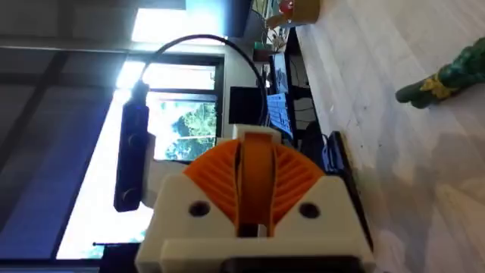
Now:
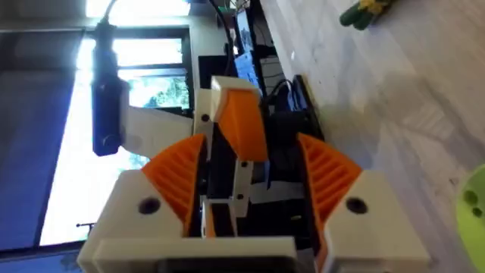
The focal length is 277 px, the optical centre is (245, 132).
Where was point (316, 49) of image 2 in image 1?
[359, 110]
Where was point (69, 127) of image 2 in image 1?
[100, 143]
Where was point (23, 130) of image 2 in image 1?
[59, 142]
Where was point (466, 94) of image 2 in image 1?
out of view
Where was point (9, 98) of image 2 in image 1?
[51, 111]
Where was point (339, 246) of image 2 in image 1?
out of view
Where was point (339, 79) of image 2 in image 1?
[387, 150]
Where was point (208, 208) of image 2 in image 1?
out of view
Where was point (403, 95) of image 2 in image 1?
[472, 193]
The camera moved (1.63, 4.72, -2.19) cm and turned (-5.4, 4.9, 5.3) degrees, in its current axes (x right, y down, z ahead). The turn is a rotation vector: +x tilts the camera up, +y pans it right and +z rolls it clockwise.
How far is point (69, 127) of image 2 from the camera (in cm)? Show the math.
Same point in image 1: (100, 143)
Lens distortion: small
Without the rotation = (100, 143) rotated by (5.4, -4.9, -5.3) degrees = (69, 132)
Shift in y = 132 − 127 = 5 px, too small to triangulate
Depth by eye ≈ 258.3 cm
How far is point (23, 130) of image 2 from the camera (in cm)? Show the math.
Same point in image 1: (59, 142)
Lens distortion: small
Without the rotation = (59, 142) rotated by (5.4, -4.9, -5.3) degrees = (24, 135)
Shift in y = 135 − 130 = 5 px, too small to triangulate
Depth by eye ≈ 241.7 cm
